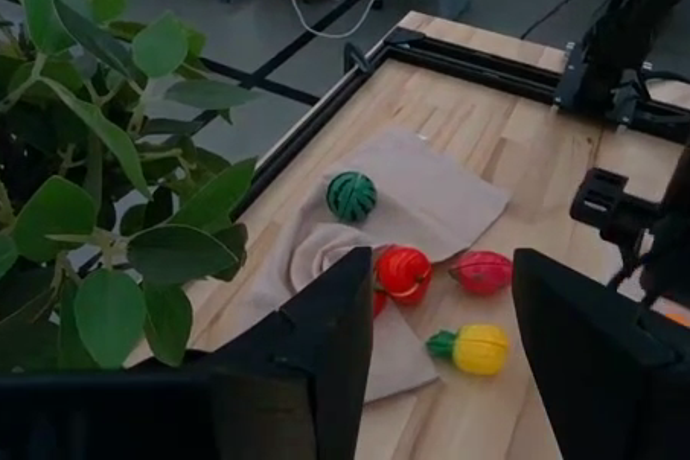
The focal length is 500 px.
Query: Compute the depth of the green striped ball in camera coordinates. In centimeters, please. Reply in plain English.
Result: It's about 59.5 centimeters away.
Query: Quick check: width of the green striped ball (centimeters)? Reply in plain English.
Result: It measures about 5.9 centimeters.
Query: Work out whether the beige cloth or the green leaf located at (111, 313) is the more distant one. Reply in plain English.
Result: The beige cloth, I'd say.
